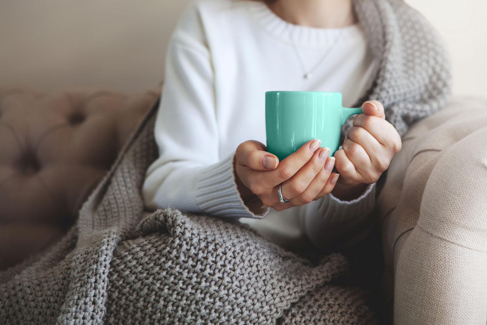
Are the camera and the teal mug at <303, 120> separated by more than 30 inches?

no

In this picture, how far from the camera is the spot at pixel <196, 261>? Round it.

20 inches

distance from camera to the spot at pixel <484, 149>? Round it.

18 inches

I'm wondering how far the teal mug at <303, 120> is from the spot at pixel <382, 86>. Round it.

12 inches

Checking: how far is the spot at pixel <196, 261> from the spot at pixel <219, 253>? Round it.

1 inch

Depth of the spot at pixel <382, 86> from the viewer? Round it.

28 inches

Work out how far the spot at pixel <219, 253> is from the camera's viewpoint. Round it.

21 inches

